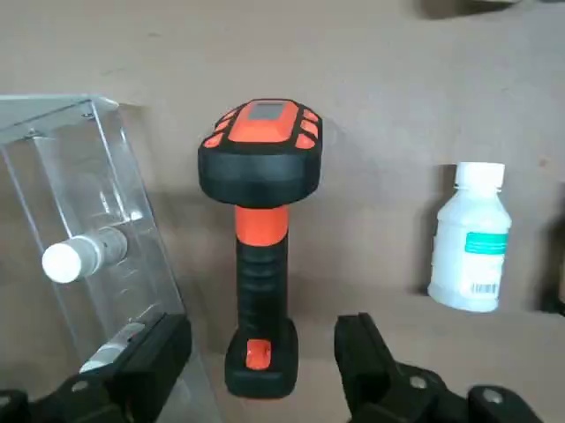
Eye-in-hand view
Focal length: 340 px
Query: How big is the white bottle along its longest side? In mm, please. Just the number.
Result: 98
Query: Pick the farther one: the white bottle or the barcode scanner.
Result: white bottle
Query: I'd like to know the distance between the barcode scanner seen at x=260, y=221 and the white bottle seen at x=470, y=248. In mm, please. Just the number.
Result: 140
